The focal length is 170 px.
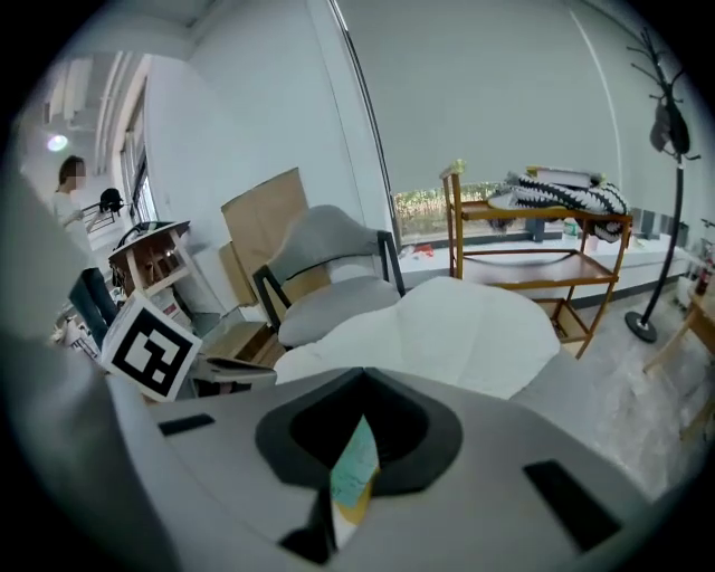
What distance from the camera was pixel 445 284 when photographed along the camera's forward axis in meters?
0.441

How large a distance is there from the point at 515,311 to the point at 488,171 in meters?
0.804

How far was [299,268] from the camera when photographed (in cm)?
78.5

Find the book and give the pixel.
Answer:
(354,468)

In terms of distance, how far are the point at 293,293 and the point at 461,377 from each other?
3.034 feet

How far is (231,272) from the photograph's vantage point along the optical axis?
110.7 cm

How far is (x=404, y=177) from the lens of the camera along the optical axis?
0.802 metres

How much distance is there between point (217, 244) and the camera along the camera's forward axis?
42.10 inches

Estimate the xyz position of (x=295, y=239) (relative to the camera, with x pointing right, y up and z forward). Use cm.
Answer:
(-31.4, 22.1, 75.2)

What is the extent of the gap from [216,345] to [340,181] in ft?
4.355

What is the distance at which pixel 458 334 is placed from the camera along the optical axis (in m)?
0.394

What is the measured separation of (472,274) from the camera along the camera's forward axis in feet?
1.886

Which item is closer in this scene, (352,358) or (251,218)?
(352,358)

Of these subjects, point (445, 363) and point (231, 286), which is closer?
point (445, 363)

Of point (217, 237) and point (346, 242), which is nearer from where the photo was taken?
point (346, 242)

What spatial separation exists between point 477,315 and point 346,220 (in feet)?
2.133

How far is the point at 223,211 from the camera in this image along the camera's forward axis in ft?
2.818

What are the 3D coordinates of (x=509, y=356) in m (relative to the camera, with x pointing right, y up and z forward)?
(0.373, -0.179, 0.326)
